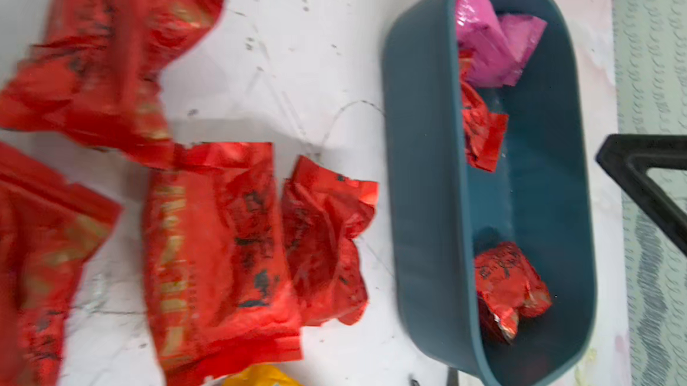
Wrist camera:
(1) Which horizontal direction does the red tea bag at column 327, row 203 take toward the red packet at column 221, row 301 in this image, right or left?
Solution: Left.
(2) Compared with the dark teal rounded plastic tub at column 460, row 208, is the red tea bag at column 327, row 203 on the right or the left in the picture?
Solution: Left.
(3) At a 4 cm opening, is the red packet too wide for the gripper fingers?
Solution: Yep.
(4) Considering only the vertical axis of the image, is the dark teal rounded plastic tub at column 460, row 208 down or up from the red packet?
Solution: Up.
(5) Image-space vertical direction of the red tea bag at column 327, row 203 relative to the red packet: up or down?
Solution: Up.
